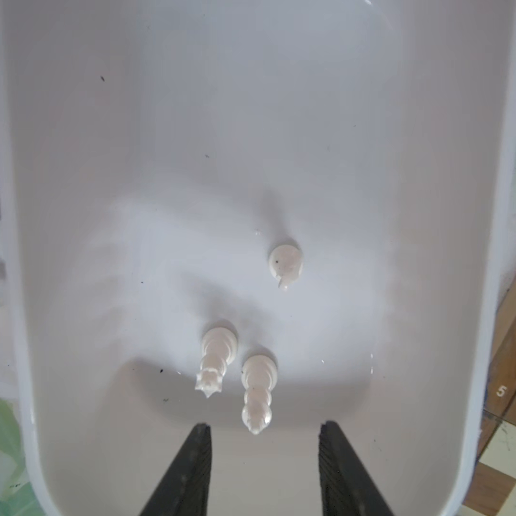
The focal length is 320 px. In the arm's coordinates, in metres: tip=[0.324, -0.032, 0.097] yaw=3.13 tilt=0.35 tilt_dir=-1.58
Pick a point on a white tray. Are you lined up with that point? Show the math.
White tray: at (216, 120)
Going straight down, the gripper lands at: (264, 341)
Gap right in the picture ≈ -0.023 m
Gap up in the picture ≈ 0.108 m
Picture right, in the arm's axes = (cos(yaw), sin(yaw)) = (cos(3.13), sin(3.13)) = (-1.000, 0.012)
Picture up, in the arm's axes = (-sin(yaw), cos(yaw)) = (-0.012, -1.000)
Move = gap right × picture right + gap up × picture up = -0.023 × (-1.000, 0.012) + 0.108 × (-0.012, -1.000) = (0.022, -0.108) m
Goal = tip + move = (0.324, -0.032) + (0.022, -0.108) = (0.346, -0.140) m
Distance to move = √(0.022² + (-0.108)²) = 0.110 m
Lined up (within 0.02 m)? 0.110 ≥ 0.02, so no
